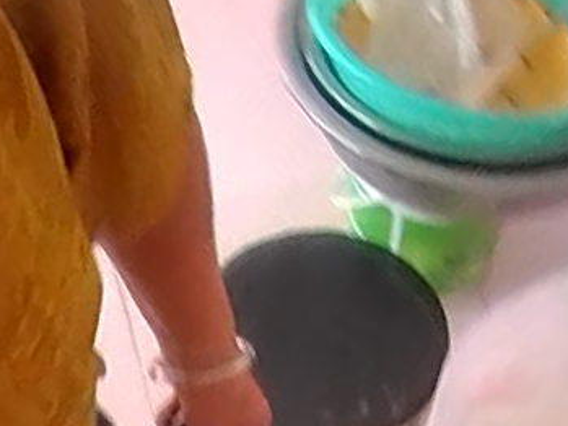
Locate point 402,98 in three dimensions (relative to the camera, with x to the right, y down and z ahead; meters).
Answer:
(0.145, -0.138, 1.110)

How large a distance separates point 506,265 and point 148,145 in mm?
1091

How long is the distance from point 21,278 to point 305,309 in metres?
0.856

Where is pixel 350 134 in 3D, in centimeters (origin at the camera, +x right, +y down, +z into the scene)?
(8.5, -9.8, 114.7)

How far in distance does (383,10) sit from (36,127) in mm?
1019

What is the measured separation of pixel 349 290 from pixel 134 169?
73.8cm

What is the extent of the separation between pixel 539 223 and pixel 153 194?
965 millimetres

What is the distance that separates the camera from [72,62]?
1.053 feet

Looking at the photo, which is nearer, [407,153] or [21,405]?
[21,405]

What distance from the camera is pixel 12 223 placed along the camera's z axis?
0.276 metres

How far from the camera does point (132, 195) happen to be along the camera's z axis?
1.446 ft

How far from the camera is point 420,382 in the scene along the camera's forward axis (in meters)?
1.036

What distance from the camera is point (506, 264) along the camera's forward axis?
1.435 m

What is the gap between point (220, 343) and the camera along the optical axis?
1.967 ft

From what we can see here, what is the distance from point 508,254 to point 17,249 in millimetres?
1223

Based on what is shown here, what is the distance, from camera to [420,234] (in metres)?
1.565

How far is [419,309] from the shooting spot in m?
1.113

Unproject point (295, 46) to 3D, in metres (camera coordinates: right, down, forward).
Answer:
(0.017, -0.221, 1.231)

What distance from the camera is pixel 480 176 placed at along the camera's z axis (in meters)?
1.074
